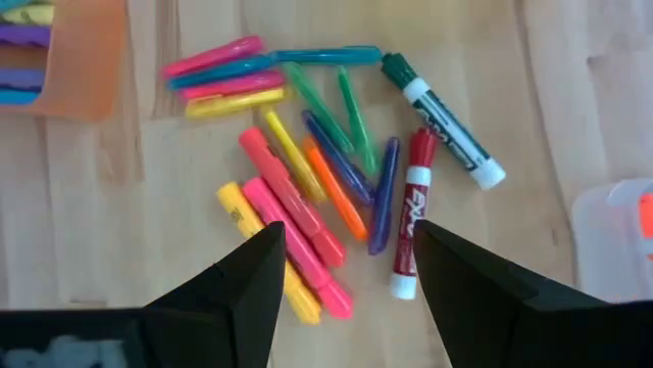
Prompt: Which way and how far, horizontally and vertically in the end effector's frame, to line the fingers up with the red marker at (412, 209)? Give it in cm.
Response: right 5.2 / down 4.5

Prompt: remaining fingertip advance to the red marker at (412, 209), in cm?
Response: 11.7

